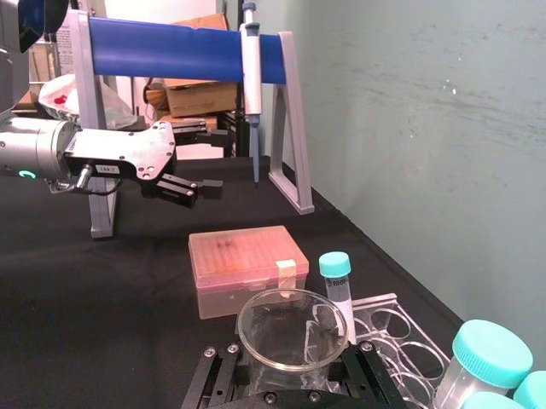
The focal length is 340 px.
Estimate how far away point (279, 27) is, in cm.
137.6
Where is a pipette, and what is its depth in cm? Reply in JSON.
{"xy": [251, 84], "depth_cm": 47.6}
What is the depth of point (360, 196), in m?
0.975
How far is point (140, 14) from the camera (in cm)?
249.0
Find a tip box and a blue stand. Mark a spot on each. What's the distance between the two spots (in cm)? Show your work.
Tip box: pixel (243, 260), depth ≈ 35.3 cm
Blue stand: pixel (179, 52), depth ≈ 45.0 cm
Difference across the image ≈ 28.1 cm
Depth difference = 45.0 − 35.3 = 9.7 cm
Total distance = √(difference across the image² + depth difference²) = √(28.1² + 9.7²) = 29.7 cm
